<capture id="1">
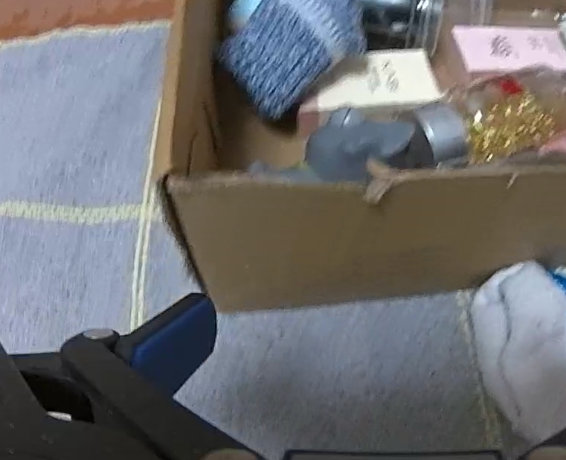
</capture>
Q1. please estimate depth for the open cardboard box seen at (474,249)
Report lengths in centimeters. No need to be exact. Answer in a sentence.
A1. The open cardboard box seen at (474,249) sits about 20 centimeters away.

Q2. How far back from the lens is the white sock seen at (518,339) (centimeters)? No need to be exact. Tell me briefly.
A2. Estimated at 20 centimeters.

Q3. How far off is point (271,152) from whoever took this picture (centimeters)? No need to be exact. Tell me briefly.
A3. Roughly 29 centimeters.

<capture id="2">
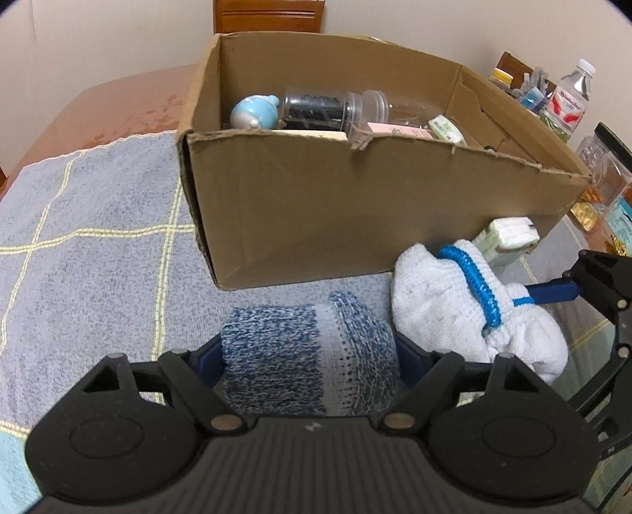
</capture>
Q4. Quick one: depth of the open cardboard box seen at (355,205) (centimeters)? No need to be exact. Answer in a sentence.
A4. It's roughly 13 centimeters from the lens.

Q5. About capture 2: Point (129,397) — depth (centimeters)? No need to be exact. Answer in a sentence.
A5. The depth is 6 centimeters.

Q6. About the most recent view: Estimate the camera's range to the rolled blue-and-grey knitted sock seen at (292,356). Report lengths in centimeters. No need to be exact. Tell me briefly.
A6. About 12 centimeters.

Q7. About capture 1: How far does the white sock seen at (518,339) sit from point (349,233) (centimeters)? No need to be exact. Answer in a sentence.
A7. The distance is about 8 centimeters.

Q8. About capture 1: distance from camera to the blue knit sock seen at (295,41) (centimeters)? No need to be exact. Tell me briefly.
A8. Depth: 26 centimeters.

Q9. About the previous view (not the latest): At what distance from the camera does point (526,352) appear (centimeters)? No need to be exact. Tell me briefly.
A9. 20 centimeters or so.

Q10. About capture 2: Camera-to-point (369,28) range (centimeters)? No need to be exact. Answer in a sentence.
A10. I'd say 85 centimeters.

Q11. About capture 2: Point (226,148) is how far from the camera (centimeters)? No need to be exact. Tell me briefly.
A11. Somewhere near 9 centimeters.

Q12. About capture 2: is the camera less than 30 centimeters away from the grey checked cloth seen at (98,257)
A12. yes

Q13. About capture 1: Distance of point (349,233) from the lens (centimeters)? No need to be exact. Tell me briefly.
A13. About 18 centimeters from the camera.

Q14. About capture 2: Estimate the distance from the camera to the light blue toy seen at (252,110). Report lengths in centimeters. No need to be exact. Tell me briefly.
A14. Estimated at 23 centimeters.

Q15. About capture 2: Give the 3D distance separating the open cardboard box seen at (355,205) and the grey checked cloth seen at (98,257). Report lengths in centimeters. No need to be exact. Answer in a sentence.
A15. I'd say 18 centimeters.

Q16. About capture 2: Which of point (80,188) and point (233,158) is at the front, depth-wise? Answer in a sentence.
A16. That would be point (233,158).

